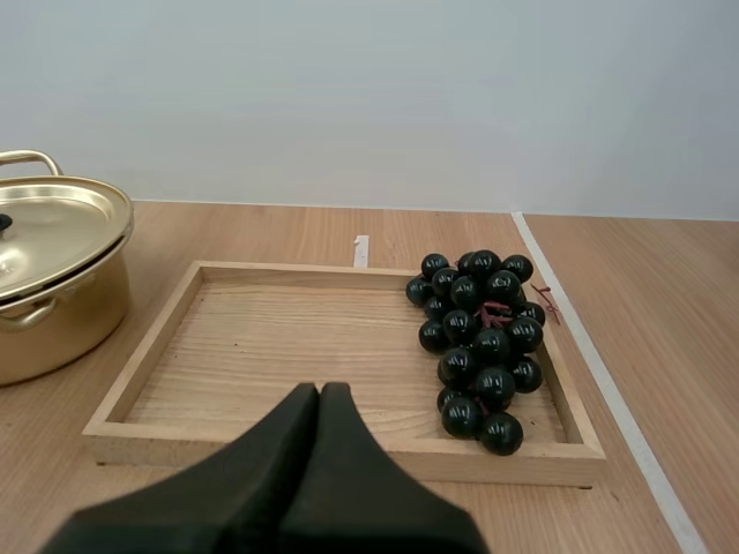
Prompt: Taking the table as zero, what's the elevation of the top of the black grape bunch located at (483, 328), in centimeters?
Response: 6.4 cm

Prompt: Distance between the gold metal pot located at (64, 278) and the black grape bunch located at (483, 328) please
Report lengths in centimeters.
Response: 24.5 cm

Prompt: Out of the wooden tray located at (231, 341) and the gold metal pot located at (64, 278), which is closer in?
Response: the gold metal pot

